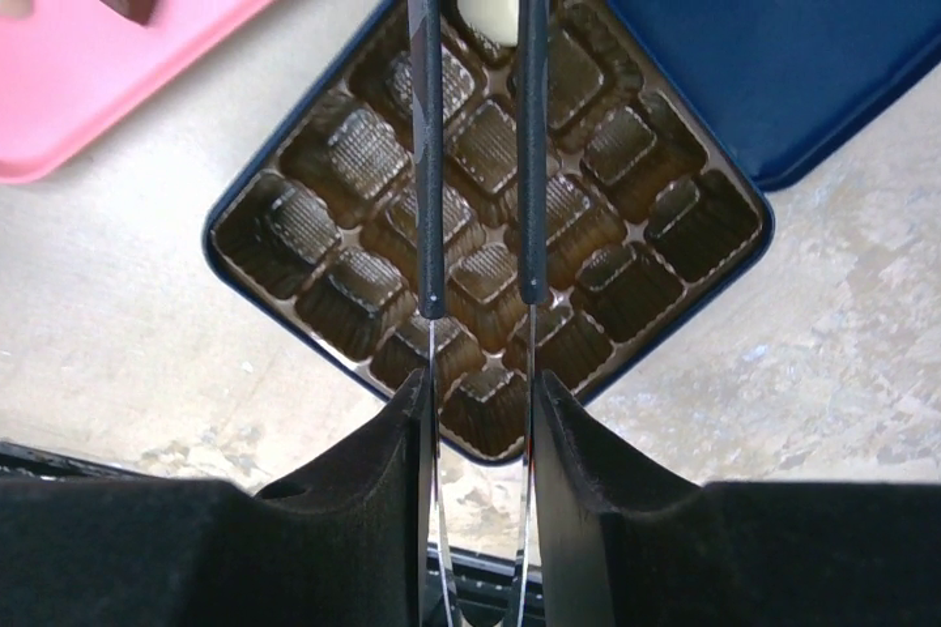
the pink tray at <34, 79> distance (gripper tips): 250 millimetres
